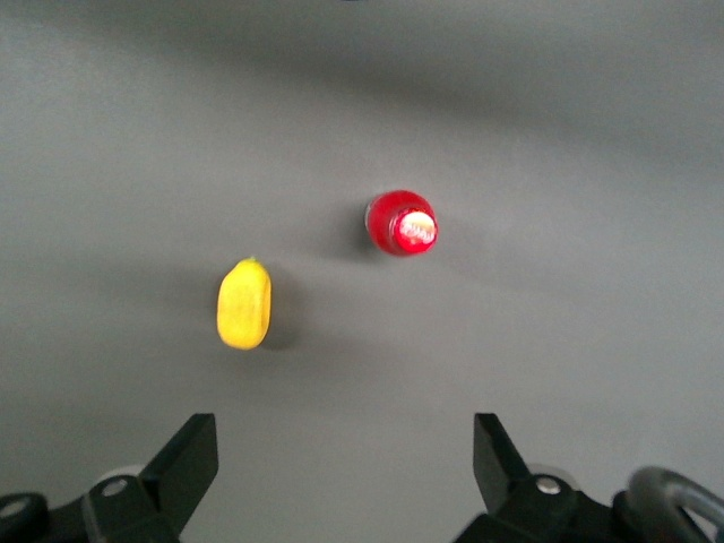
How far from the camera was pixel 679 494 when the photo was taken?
0.615ft

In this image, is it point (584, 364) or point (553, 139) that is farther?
point (584, 364)

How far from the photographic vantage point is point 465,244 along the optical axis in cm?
44.0

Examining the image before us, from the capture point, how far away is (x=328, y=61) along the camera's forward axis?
0.405 meters

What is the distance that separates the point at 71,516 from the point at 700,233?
55.4 cm

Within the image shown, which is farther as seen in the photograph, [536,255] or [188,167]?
[536,255]

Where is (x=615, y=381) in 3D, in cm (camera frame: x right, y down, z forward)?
(27.2, 12.0, 47.4)

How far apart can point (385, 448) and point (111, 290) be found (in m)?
0.326

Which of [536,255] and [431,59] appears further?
[536,255]

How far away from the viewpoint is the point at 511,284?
1.474 feet

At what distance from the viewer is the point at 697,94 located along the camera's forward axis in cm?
42.7

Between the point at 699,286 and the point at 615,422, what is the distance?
17.2cm

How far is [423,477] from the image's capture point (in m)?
0.480

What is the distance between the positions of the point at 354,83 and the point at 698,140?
13.77 inches

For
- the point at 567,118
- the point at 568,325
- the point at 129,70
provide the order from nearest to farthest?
the point at 129,70, the point at 567,118, the point at 568,325

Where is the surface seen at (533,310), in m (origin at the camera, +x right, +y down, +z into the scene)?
(0.174, 0.040, 0.455)

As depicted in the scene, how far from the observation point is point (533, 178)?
0.433m

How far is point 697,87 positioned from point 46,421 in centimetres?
73.9

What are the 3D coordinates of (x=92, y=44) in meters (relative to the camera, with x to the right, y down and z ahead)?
(-0.250, -0.207, 0.393)

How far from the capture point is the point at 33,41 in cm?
39.1

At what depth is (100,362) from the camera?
441mm

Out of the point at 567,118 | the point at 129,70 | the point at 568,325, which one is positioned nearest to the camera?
the point at 129,70

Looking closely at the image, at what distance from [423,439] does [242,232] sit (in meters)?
0.291
